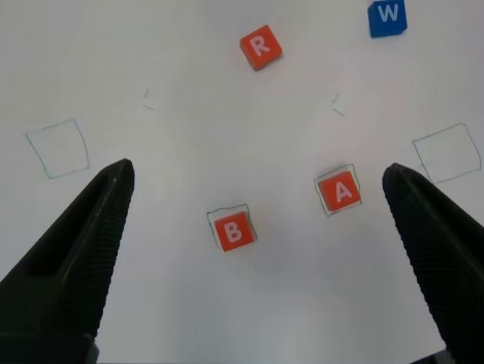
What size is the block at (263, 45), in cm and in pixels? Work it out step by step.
Actual size ≈ 3.1 cm
Edges: (246, 56), (275, 39)
Apparent size = √((275 - 246)² + (56 - 39)²) = 34 px
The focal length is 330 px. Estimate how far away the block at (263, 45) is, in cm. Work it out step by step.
Distance from the camera = focal length × actual size / apparent size = 330 × 3.1 / 34 = 30.1 cm
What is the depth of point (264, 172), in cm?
32.5
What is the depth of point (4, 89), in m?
0.319
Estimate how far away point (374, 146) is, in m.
0.328
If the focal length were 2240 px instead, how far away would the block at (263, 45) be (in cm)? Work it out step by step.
Distance from the camera = focal length × actual size / apparent size = 2240 × 3.1 / 34 = 204.2 cm
